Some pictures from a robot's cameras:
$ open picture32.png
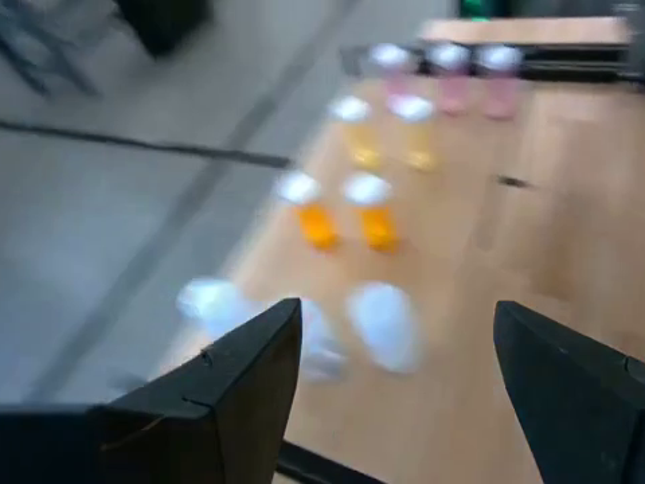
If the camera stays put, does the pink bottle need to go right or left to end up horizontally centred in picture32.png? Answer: left
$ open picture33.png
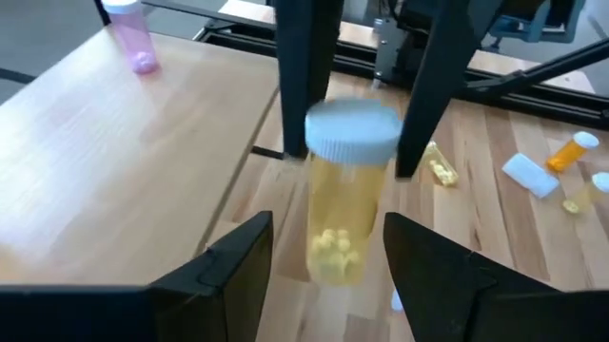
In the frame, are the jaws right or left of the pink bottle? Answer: right
